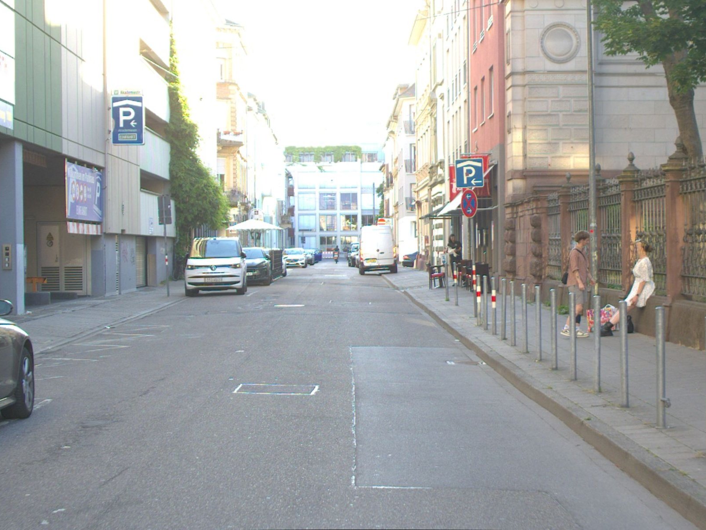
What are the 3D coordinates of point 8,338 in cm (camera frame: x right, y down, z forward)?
(-289, 61, 1267)

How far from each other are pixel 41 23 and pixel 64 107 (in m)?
3.02

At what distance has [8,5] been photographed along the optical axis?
105 feet

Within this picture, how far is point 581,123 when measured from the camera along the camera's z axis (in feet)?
131

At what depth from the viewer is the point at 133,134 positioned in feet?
154

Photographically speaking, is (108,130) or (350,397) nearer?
(350,397)

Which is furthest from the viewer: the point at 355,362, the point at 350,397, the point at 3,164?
the point at 3,164

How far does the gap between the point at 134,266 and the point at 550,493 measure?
1632 inches

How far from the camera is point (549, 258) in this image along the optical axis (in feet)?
116

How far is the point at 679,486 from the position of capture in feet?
31.2

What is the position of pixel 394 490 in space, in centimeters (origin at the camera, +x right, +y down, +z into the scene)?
(27, 144, 971)

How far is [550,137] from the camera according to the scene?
40.0 metres

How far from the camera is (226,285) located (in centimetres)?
4842

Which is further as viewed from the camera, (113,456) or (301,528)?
(113,456)

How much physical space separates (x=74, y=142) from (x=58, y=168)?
16.1ft

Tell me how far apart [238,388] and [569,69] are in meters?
25.2

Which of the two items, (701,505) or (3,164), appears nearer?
(701,505)

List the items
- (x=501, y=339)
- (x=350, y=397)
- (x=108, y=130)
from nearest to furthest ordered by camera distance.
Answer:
(x=350, y=397) → (x=501, y=339) → (x=108, y=130)

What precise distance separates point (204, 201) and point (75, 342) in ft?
127

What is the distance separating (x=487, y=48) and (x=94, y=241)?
14576 millimetres

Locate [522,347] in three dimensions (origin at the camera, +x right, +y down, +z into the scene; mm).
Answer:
(2479, 1204, 22133)

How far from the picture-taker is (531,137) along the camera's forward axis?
40277mm

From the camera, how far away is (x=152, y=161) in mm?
53510
